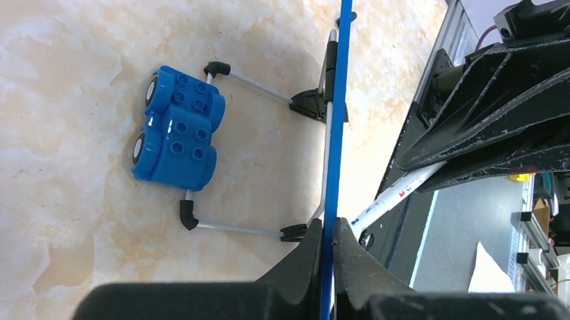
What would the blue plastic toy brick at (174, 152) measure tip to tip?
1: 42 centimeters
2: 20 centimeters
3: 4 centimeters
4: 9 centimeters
4

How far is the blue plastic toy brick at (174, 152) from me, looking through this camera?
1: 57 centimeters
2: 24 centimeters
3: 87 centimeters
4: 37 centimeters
2

